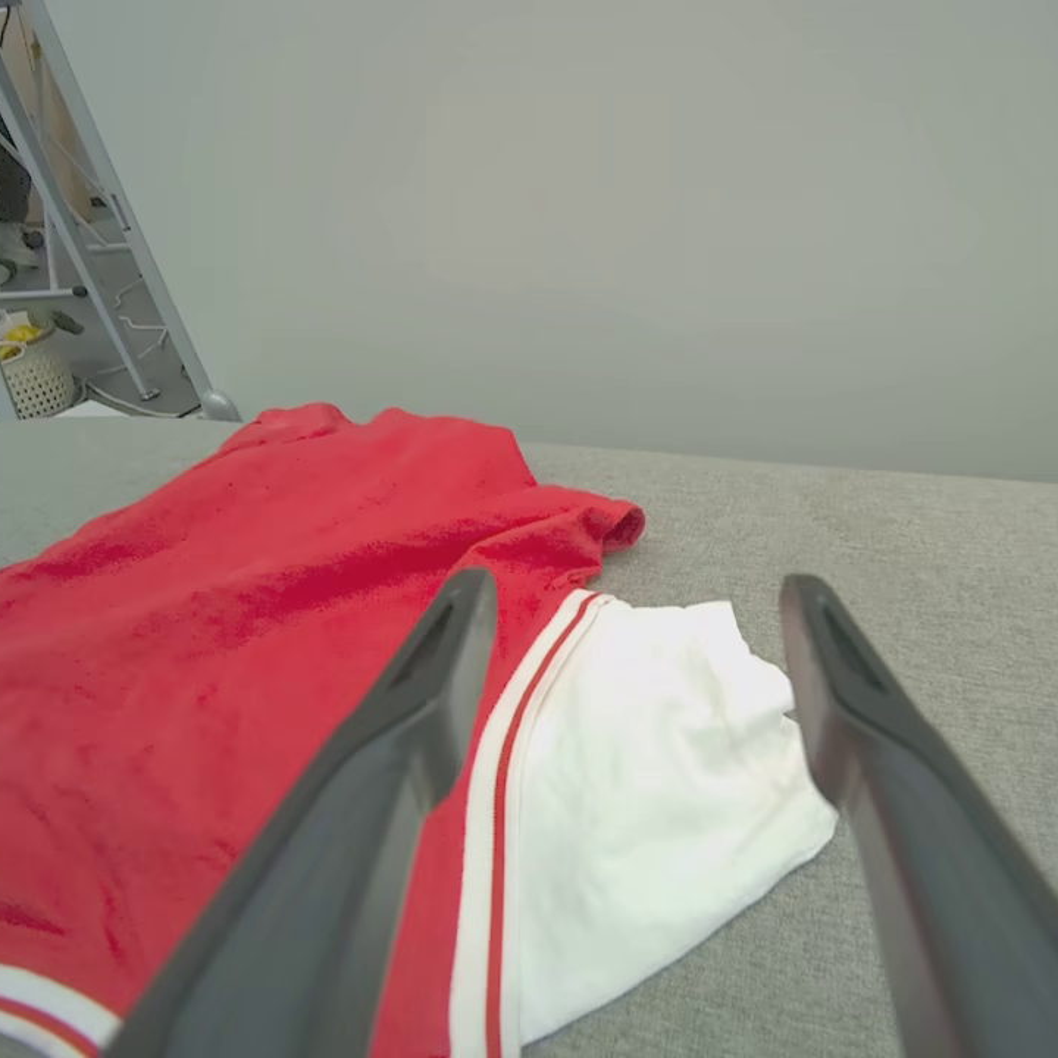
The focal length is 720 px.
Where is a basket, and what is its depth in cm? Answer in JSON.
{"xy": [43, 384], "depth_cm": 121.8}
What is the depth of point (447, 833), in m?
0.20
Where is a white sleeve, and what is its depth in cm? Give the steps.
Pixel: (669, 813)
Endpoints: (540, 706), (709, 933)
Apparent size = sqrt((709 - 540)^2 + (933 - 706)^2) = 283 px
Physical size ≈ 8.3 cm
Depth = focal length * physical size / apparent size = 720 * 8.3 / 283 = 21.1 cm
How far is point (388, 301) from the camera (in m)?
0.62
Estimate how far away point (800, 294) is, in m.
0.50
